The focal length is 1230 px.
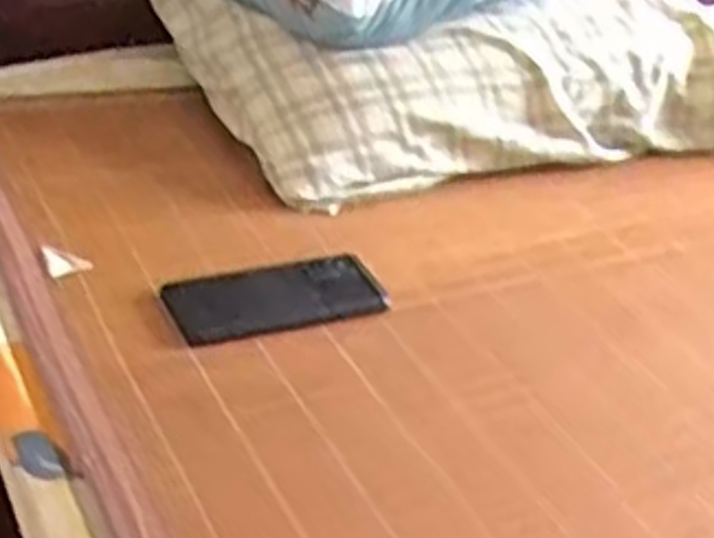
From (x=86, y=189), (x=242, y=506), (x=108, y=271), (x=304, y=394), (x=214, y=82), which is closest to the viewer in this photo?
(x=242, y=506)

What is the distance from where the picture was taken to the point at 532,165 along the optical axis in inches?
44.78

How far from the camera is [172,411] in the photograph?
2.681ft

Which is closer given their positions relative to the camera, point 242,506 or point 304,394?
point 242,506

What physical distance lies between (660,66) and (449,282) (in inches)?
14.13

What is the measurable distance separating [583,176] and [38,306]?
52.6 cm

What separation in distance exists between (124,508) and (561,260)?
438 millimetres

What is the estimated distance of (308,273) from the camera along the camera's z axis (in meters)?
0.963

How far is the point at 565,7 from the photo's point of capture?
3.837 feet

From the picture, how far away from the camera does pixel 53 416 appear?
78.8cm

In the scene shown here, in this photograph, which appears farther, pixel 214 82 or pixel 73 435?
pixel 214 82

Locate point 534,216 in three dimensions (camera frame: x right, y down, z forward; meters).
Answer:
(0.155, -0.046, 1.069)

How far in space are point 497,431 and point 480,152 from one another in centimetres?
36.2

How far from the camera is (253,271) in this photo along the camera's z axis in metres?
0.962

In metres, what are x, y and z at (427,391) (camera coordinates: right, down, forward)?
(0.049, 0.085, 0.851)

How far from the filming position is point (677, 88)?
119.3 cm

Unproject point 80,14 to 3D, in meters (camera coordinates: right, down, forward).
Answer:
(-0.281, -0.259, 1.249)

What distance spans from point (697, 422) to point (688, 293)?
158mm

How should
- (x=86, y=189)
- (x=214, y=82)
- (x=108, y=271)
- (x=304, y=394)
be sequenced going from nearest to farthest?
(x=304, y=394) < (x=108, y=271) < (x=86, y=189) < (x=214, y=82)

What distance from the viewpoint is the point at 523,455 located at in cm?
80.7

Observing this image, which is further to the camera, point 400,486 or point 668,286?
point 668,286

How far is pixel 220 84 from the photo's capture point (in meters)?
1.122

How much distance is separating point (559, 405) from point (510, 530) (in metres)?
0.148
